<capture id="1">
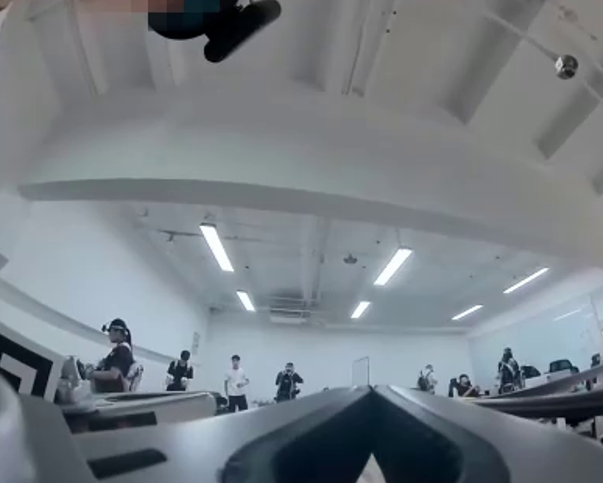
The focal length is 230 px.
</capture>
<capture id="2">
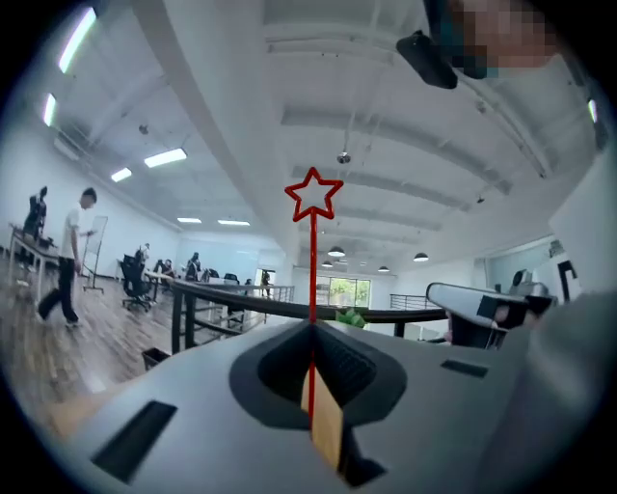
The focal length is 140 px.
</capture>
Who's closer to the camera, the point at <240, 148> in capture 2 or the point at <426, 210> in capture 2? point at <240, 148> in capture 2
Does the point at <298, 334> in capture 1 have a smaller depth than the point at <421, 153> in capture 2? no
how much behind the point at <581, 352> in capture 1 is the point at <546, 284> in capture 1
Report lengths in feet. 3.8
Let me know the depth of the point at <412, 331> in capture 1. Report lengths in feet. 16.3
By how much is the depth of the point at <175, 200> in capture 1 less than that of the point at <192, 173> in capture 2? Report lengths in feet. 4.8
